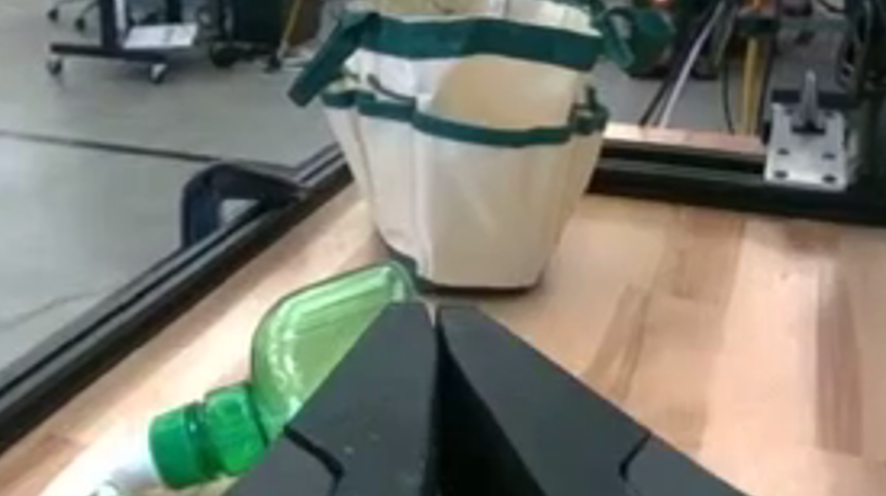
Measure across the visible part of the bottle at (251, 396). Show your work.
Actual size ≈ 12.1 cm
Endpoints: (161, 480), (395, 264)
Apparent size = √((395 − 161)² + (480 − 264)²) = 318 px
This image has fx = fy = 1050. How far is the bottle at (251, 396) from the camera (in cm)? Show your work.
Depth = focal length × actual size ÷ apparent size = 1050 × 12.1 ÷ 318 = 40.0 cm
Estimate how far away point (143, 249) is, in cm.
286.2
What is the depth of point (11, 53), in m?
4.998
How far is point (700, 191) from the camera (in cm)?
70.8
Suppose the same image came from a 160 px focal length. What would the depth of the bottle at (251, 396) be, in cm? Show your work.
Depth = focal length × actual size ÷ apparent size = 160 × 12.1 ÷ 318 = 6.1 cm
